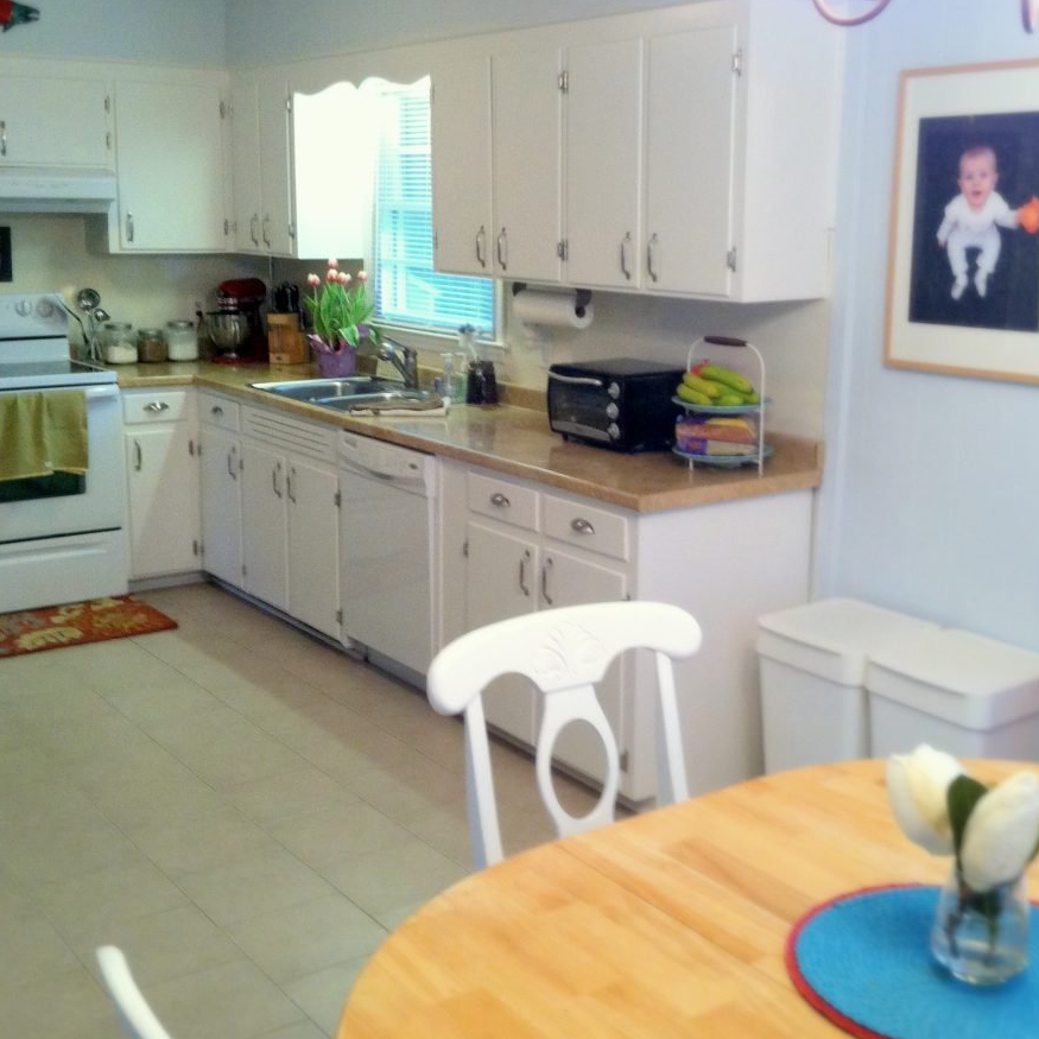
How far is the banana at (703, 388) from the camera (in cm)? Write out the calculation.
Endpoints: (682, 379), (720, 396)
Actual size ~ 11.4 cm
Size in pixels = sqrt((720 - 682)**2 + (396 - 379)**2) = 42 px
Focal length ~ 1370 px
Depth = focal length * actual size / size in pixels = 1370 * 11.4 / 42 = 371.9 cm
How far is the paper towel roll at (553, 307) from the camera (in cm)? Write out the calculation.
Endpoints: (512, 308), (593, 310)
Actual size ~ 26.2 cm
Size in pixels = sqrt((593 - 512)**2 + (310 - 308)**2) = 81 px
Depth = focal length * actual size / size in pixels = 1370 * 26.2 / 81 = 443.1 cm
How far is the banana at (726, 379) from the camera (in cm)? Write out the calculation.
Endpoints: (697, 366), (755, 388)
Actual size ~ 16.9 cm
Size in pixels = sqrt((755 - 697)**2 + (388 - 366)**2) = 62 px
Depth = focal length * actual size / size in pixels = 1370 * 16.9 / 62 = 373.4 cm
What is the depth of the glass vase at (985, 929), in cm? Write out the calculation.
Endpoints: (954, 871), (954, 978)
Actual size ~ 11.4 cm
Size in pixels = 978 - 871 = 107 px
Depth = focal length * actual size / size in pixels = 1370 * 11.4 / 107 = 146.0 cm
